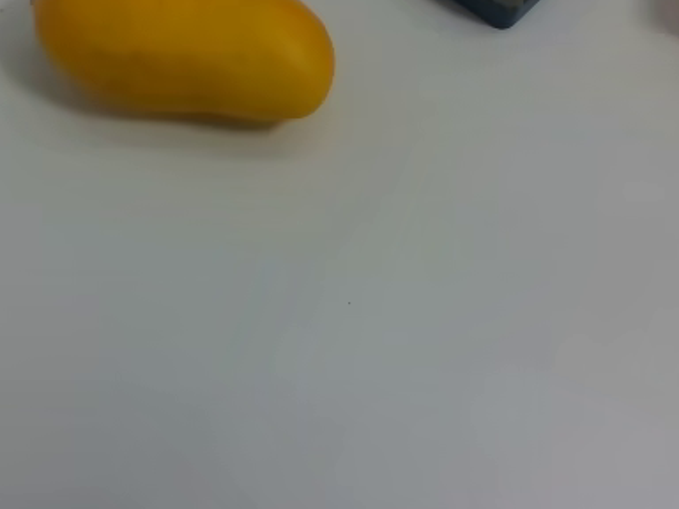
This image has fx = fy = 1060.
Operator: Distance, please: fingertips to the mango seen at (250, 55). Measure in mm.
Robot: Close to 142 mm.
